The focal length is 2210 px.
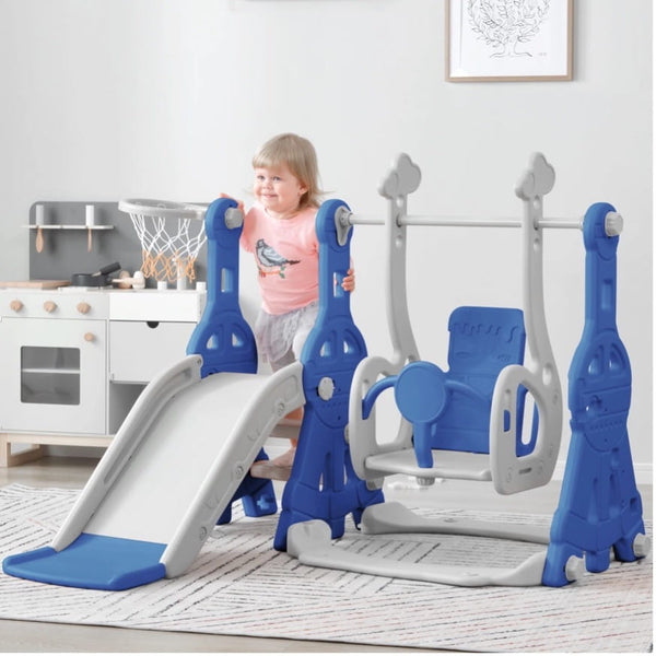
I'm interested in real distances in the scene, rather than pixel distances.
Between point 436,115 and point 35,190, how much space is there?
1641 millimetres

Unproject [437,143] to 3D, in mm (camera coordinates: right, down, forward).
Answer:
(377, -632, 7580)

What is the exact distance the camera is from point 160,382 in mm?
5577

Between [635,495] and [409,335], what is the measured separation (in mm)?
864

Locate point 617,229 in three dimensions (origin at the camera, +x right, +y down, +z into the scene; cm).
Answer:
(66, -23, 504)

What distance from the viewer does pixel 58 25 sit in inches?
321

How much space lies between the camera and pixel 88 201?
819 centimetres

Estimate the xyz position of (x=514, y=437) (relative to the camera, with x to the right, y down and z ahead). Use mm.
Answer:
(433, 255, 5129)

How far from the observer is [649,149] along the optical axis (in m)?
7.28

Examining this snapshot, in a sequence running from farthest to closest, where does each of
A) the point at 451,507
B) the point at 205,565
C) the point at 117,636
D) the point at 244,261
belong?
the point at 244,261 → the point at 451,507 → the point at 205,565 → the point at 117,636

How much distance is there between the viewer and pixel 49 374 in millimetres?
7674

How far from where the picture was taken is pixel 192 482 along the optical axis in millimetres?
5233

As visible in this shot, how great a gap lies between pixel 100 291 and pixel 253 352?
5.40 feet

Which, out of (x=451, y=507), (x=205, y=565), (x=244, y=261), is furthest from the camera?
(x=244, y=261)

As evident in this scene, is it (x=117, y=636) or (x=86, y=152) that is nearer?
(x=117, y=636)

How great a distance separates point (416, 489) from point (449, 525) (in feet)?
4.11

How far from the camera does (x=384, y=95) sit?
7654 millimetres

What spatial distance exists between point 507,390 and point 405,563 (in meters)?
0.47

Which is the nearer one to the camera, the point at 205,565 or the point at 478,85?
the point at 205,565

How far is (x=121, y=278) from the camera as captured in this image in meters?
8.04

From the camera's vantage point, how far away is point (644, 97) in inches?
287

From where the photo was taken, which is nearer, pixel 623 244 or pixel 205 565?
pixel 205 565

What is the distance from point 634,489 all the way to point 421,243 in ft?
7.96
